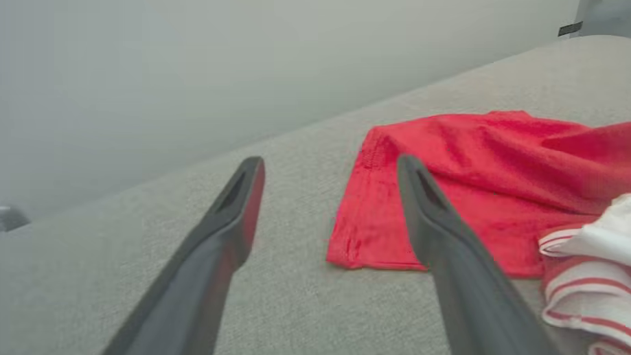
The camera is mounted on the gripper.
[request] How far is the spot at pixel (222, 9) from where the picture was taken in cm? No need to be exact. Just the number.
[reply] 47
[request] How far from the camera would you say the spot at pixel (42, 33) is in cm? No need to be exact. Just the number.
[reply] 43
[request] Tell me the distance from the viewpoint to the spot at pixel (489, 188). (Unit: cm) No need to be exact. Just the number.
[reply] 27
[request] What's the z-distance of the spot at pixel (211, 154) from the camera in cm? No need to be exact. Just the number.
[reply] 62
[request] Of the two, the spot at pixel (568, 303) and the spot at pixel (110, 78), which one is farther back?
[reply] spot at pixel (110, 78)
[request] Depth reading at the spot at pixel (415, 99) in cm? No need to be exact. Just the number.
[reply] 43
[request] What's the distance between the spot at pixel (415, 99) and the spot at pixel (211, 154) in cm? No need to be exact. Just the number.
[reply] 38
